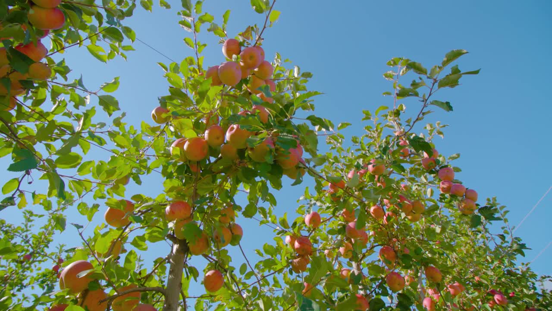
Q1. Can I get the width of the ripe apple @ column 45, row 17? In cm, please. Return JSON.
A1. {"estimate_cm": 7.8}

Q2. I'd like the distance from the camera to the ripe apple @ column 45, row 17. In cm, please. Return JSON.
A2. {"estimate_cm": 68.9}

